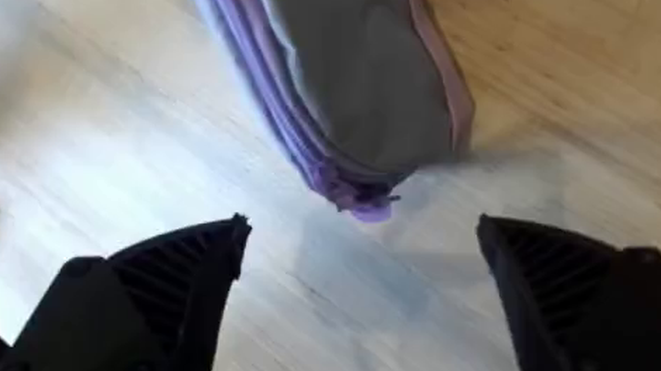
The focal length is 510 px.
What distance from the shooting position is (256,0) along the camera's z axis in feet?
0.548

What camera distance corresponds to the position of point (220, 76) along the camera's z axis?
0.295m

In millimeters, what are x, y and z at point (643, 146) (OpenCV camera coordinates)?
(139, -17, 221)

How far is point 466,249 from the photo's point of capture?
253 millimetres

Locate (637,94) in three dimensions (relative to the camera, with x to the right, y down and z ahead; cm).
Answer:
(13.6, -4.0, 22.0)

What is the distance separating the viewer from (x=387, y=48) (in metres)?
0.205

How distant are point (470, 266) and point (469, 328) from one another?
32 millimetres

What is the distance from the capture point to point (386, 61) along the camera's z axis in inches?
7.97

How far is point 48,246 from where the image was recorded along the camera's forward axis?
35.0cm

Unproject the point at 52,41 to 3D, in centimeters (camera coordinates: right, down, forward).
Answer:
(-17.4, -9.1, 33.5)

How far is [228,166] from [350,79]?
133mm

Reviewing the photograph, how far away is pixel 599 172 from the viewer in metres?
0.228

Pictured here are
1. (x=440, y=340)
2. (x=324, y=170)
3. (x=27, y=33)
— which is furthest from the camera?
(x=27, y=33)

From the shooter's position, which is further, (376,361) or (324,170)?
(376,361)

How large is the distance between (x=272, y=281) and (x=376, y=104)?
0.141 metres

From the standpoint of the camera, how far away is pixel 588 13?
22.6 cm

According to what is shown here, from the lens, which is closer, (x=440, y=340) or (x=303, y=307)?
(x=440, y=340)

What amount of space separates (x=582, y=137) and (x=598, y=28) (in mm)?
48

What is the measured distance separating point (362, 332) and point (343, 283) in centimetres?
2.8

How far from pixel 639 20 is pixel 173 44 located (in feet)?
0.790

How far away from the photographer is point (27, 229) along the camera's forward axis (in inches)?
14.01

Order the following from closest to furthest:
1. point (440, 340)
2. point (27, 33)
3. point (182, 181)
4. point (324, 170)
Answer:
point (324, 170) → point (440, 340) → point (182, 181) → point (27, 33)

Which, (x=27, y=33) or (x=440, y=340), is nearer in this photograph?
(x=440, y=340)
